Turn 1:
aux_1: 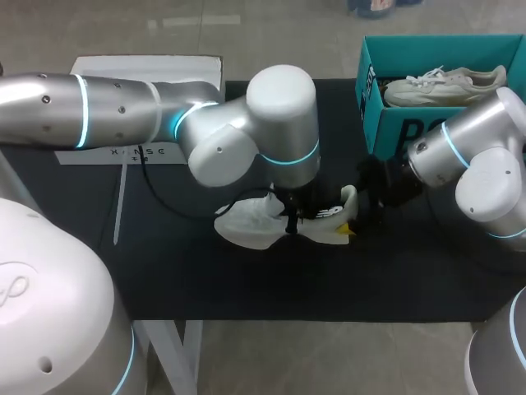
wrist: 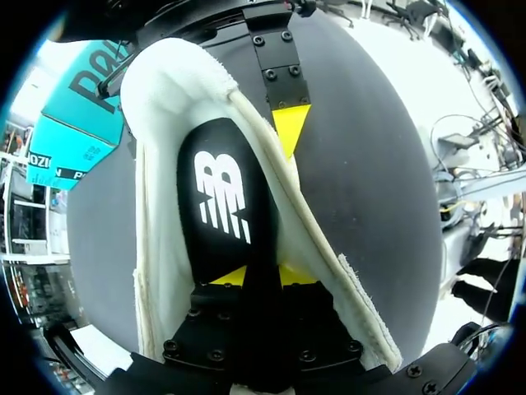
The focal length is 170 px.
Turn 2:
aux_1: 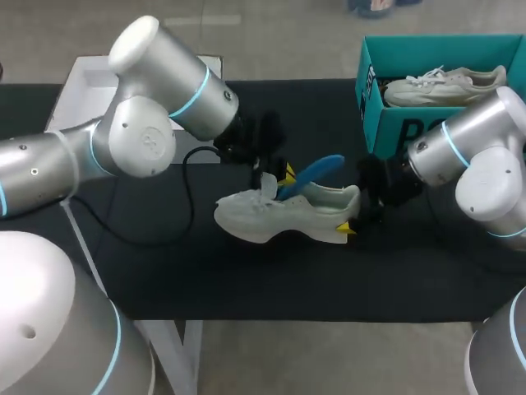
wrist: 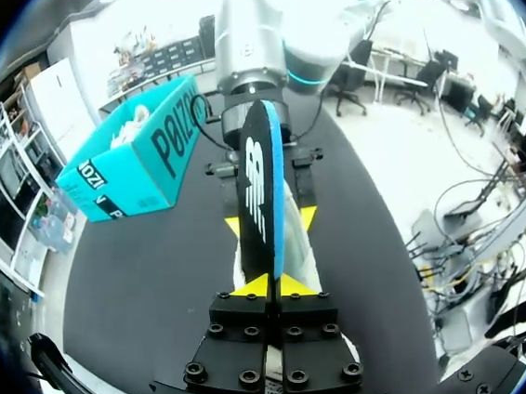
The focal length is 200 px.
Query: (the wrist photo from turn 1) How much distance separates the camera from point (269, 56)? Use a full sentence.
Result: The z-distance from the camera to point (269, 56) is 0.066 metres.
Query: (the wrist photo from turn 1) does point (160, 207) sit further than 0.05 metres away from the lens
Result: yes
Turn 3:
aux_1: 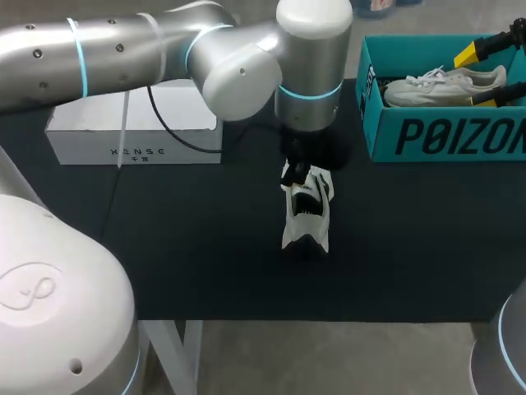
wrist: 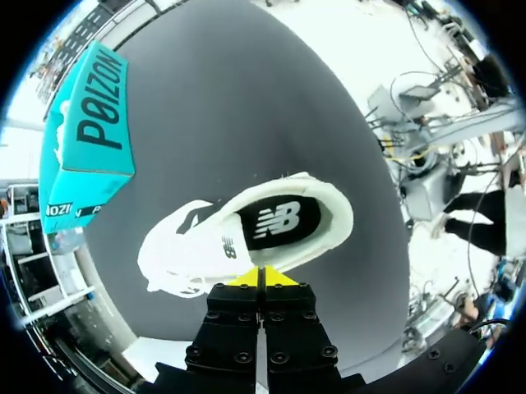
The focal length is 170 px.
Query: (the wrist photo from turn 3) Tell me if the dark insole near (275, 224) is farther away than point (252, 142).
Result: no
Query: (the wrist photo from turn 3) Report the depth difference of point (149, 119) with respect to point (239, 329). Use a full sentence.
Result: Taking point (239, 329) as the reference, point (149, 119) is farther away by 0.183 metres.
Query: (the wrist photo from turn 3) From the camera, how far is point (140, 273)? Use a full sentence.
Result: The scene depth at point (140, 273) is 0.260 metres.
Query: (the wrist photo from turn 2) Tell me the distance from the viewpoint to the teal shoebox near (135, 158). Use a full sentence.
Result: The teal shoebox near (135, 158) sits 0.255 metres from the camera.
